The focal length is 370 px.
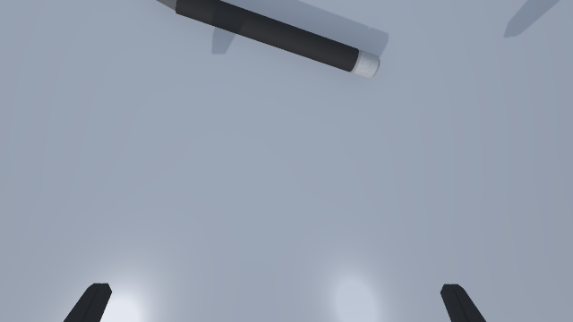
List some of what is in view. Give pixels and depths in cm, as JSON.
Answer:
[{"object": "pen", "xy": [277, 35], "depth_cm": 11.9}]

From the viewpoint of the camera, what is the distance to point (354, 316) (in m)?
0.17

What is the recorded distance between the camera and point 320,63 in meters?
0.13

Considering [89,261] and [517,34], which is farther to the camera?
[89,261]

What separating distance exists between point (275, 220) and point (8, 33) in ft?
0.37

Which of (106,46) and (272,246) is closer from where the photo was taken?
(106,46)

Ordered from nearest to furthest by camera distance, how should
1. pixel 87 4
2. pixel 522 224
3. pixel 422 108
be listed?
1. pixel 87 4
2. pixel 422 108
3. pixel 522 224

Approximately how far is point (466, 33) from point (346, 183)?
0.07 m

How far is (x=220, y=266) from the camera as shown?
6.27 inches

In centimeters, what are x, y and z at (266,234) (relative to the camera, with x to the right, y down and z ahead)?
(-0.9, 3.1, 15.5)

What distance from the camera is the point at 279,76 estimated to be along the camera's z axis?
0.13 metres

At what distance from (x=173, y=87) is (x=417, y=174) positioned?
0.332 ft

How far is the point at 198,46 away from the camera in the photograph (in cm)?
12.6

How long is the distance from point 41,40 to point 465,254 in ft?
0.62

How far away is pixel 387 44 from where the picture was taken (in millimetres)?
131

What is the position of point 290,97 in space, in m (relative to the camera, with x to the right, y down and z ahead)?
(0.001, -0.023, 0.135)

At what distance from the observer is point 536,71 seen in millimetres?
138

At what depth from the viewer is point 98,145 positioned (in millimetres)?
136
